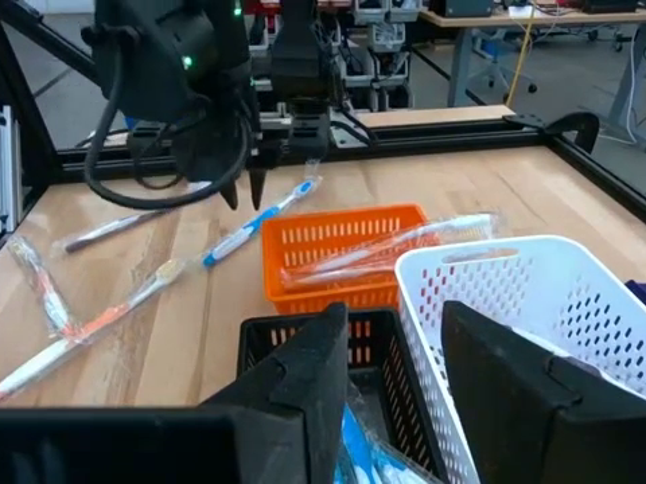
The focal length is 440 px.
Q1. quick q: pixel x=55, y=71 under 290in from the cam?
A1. Yes

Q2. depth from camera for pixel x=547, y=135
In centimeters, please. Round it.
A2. 64cm

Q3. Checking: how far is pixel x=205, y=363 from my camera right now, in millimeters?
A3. 350mm

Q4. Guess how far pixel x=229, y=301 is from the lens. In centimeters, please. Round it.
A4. 41cm

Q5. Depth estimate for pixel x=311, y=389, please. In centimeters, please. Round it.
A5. 6cm

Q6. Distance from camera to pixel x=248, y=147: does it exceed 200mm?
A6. Yes

